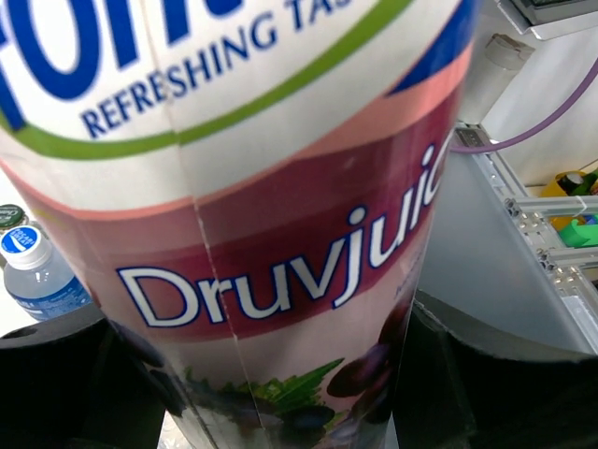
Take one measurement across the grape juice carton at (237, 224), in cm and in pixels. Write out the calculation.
Real size ≈ 6.6 cm
Opposite edges: (44, 224), (430, 224)
Size in the image = 430 − 44 = 386 px
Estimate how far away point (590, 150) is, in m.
1.175
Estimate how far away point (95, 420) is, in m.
0.078
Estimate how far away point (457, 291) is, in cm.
58.6
